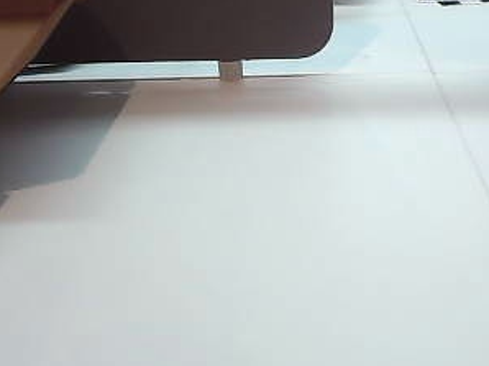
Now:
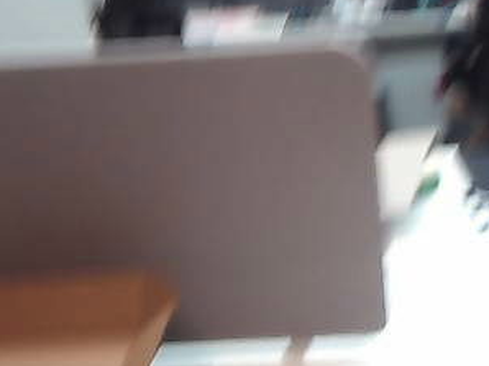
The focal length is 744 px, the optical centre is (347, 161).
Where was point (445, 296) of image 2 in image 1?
[389, 39]
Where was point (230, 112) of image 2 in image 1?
out of view
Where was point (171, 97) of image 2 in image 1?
out of view
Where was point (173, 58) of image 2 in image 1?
out of view
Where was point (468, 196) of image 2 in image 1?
out of view
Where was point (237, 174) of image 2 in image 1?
out of view
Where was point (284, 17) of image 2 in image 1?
out of view
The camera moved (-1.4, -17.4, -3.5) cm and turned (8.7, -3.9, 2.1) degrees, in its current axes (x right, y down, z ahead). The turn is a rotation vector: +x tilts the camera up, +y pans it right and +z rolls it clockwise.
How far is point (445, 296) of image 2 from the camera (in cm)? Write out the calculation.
Match in image 1: (389, 39)
Lens distortion: small
Without the rotation = (389, 39) rotated by (-8.7, 3.9, -2.1) degrees = (437, 150)
Shift in y = 150 - 296 = -146 px
Pixels from centre = 150 - 161 = -11 px
Depth = (focal length × move down - pixels from centre × move ahead) / shift = (744 × (-17.4) - (-11) × (-3.5)) / (-146) = (-12945.6 - 38.5) / (-146) = -12984.1 / (-146) = 88.9 cm
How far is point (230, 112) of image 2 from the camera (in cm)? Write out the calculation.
Match in image 1: out of view, so can't triangulate
Estimated depth ≈ 67.7 cm
